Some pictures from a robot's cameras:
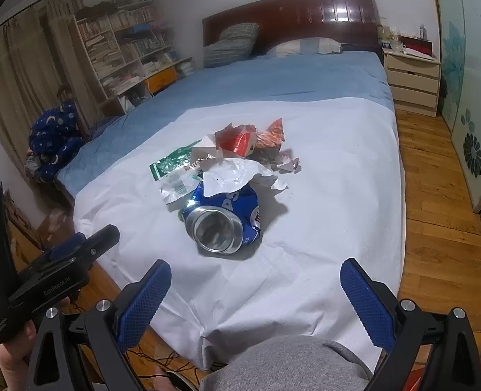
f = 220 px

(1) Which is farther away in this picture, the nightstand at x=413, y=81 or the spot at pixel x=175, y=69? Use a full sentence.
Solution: Between the nightstand at x=413, y=81 and the spot at pixel x=175, y=69, the more distant from the lens is the spot at pixel x=175, y=69.
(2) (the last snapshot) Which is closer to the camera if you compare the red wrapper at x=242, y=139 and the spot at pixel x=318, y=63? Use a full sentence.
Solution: In the comparison between the red wrapper at x=242, y=139 and the spot at pixel x=318, y=63, the closer to the camera is the red wrapper at x=242, y=139.
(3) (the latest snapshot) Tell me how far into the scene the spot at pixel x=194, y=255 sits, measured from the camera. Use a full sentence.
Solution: Along the camera's viewing axis, the spot at pixel x=194, y=255 is 27.0 cm out.
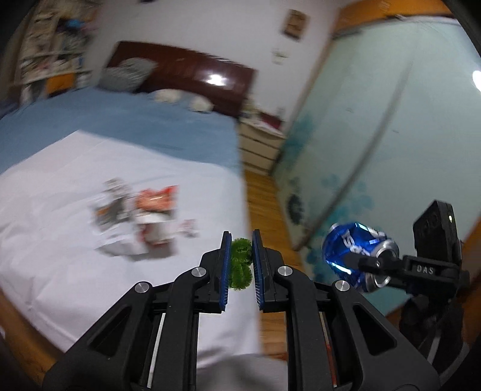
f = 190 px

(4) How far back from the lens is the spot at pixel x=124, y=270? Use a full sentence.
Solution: The spot at pixel x=124, y=270 has a depth from the camera of 24.0 cm.
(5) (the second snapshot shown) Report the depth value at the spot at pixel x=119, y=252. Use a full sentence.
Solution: As far as I can tell, the spot at pixel x=119, y=252 is 26.2 cm from the camera.
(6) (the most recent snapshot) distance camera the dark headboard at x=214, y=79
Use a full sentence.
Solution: Looking through the camera, the dark headboard at x=214, y=79 is about 158.1 cm away.
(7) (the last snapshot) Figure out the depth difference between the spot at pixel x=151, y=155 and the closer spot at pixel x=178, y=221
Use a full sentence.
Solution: Along the optical axis, the spot at pixel x=151, y=155 is offset behind the spot at pixel x=178, y=221 by 21.5 cm.
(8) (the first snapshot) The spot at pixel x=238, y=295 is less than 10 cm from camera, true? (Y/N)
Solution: N.
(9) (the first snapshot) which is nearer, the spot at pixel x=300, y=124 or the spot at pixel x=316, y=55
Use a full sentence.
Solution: Of the spot at pixel x=300, y=124 and the spot at pixel x=316, y=55, the one in front from the camera's view is the spot at pixel x=300, y=124.
